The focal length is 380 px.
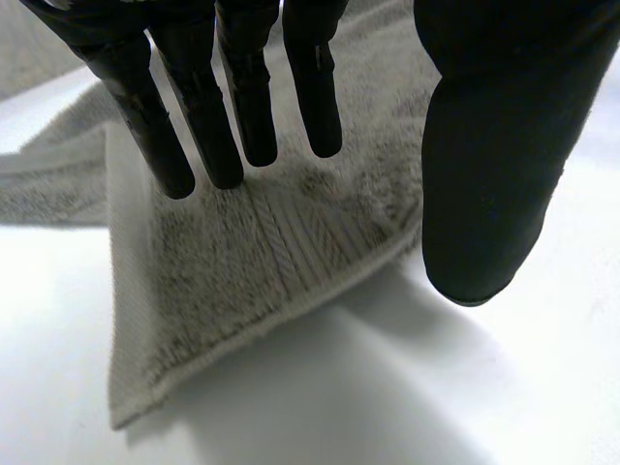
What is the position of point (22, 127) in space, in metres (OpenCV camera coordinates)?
(-0.356, -0.134, 0.466)

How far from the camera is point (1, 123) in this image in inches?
19.91

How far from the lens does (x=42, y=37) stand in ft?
1.956

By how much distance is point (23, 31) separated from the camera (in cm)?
58.2

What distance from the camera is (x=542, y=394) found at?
0.477ft

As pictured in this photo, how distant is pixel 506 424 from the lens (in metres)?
0.140

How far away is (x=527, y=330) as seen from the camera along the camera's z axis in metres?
0.162

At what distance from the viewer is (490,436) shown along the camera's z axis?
0.138 m

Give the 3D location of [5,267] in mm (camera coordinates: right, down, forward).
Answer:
(-182, 19, 225)

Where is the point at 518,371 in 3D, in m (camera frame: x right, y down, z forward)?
(0.084, 0.055, 0.152)

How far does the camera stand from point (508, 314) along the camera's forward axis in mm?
167

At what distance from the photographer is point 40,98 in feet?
1.826
